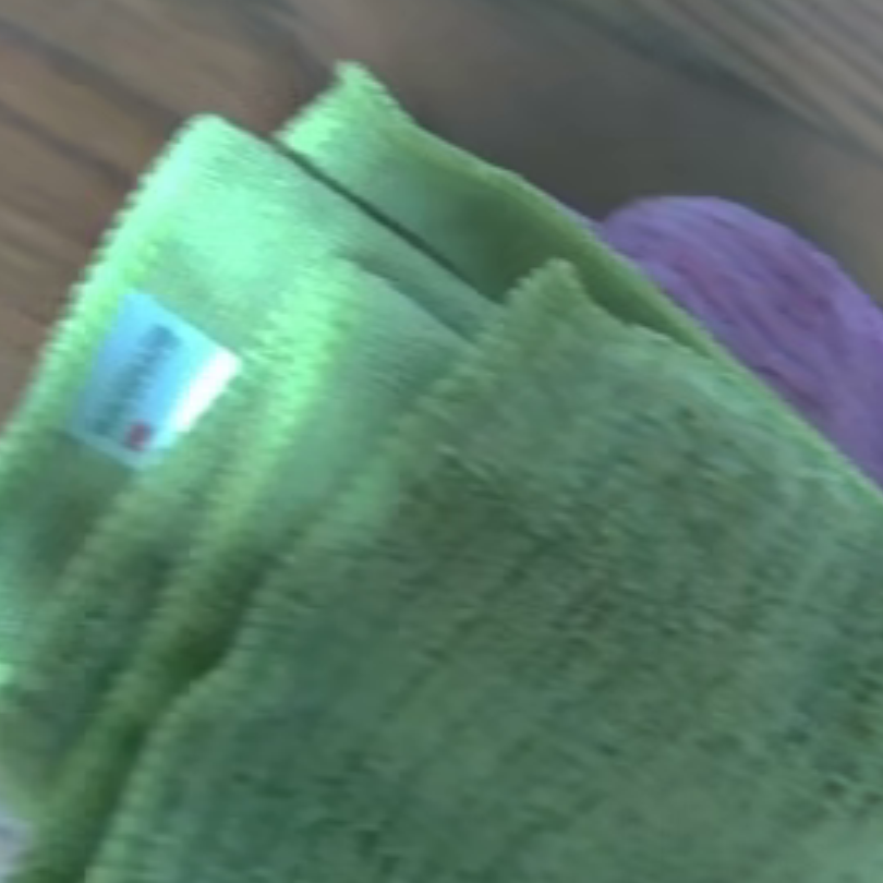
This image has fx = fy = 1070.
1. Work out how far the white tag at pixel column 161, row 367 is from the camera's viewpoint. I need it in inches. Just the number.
5
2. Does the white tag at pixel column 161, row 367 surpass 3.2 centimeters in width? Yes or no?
no
